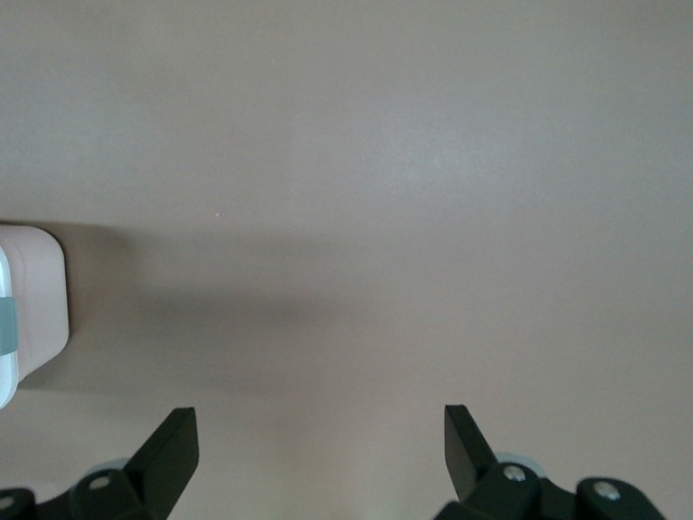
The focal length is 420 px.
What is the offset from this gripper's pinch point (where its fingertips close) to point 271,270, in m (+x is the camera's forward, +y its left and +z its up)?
(0.431, 0.100, 0.048)

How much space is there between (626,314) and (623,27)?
1.249 feet

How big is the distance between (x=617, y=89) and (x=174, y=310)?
0.675 m

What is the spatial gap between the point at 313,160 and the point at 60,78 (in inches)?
14.06

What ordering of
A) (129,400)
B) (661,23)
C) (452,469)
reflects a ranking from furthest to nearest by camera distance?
(129,400) > (661,23) > (452,469)

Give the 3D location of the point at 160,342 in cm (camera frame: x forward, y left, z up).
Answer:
(61.9, 27.9, -12.0)

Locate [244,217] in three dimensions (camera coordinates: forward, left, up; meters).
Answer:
(0.583, 0.146, 0.062)

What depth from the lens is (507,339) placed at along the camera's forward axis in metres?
0.603

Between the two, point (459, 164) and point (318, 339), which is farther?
point (318, 339)

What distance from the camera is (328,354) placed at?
0.615m

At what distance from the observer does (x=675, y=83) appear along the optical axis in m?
0.536

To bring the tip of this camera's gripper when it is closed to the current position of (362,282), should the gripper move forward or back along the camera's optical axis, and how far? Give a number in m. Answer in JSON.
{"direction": "forward", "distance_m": 0.431}

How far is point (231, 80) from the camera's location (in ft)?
1.809

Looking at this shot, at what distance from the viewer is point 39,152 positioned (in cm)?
57.5

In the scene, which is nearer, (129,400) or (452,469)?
(452,469)

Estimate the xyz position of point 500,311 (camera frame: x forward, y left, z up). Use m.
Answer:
(0.596, -0.216, -0.071)

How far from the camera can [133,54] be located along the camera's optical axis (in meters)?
0.549

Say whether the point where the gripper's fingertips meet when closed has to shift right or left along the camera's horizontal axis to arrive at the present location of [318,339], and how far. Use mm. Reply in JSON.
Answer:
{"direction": "left", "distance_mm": 33}

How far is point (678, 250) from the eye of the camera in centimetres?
57.3

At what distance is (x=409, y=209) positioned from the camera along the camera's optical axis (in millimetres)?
575

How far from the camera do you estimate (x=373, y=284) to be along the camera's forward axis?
59.5cm

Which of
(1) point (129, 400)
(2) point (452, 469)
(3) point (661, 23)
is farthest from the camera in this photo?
(1) point (129, 400)

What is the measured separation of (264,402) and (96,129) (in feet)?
1.489

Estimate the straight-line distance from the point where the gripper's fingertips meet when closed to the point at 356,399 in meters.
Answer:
0.486

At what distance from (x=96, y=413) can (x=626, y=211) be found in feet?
2.721

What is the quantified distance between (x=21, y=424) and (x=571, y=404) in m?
0.845
